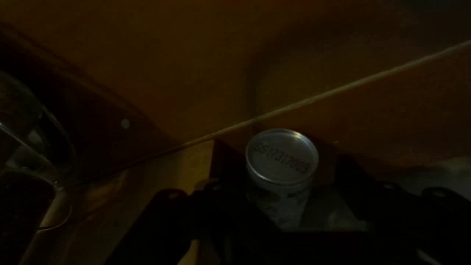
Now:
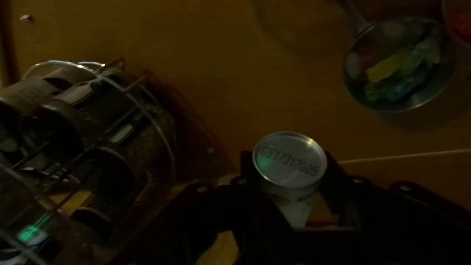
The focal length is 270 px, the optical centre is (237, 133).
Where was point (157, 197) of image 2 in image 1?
[73, 211]
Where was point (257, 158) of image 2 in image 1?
moved
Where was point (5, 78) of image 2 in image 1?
out of view
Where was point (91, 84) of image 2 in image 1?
out of view
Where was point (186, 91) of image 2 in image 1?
[32, 28]
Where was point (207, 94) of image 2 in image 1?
[68, 22]
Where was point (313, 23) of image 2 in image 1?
out of view
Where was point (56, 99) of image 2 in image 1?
out of view
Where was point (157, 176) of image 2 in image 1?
[66, 181]
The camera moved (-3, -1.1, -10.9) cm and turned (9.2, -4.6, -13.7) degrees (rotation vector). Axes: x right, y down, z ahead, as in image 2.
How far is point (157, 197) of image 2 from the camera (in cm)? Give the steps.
Match in image 1: (73, 211)
Lens distortion: small
Corrected for the turn = (73, 211) rotated by (-9.2, 4.6, 13.7) degrees = (76, 215)
Shift in x = 76 - 157 = -81 px
Pixels from centre = 76 - 237 = -161 px
Depth = (focal length * move right - pixels from centre * move ahead) / shift = (270 * (-3) - (-161) * (-10.9)) / (-81) = (-810 - 1754.9) / (-81) = -2564.9 / (-81) = 31.7 cm
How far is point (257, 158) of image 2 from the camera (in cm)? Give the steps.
Match in image 1: it moved, so can't triangulate
Estimated depth ~ 14.5 cm
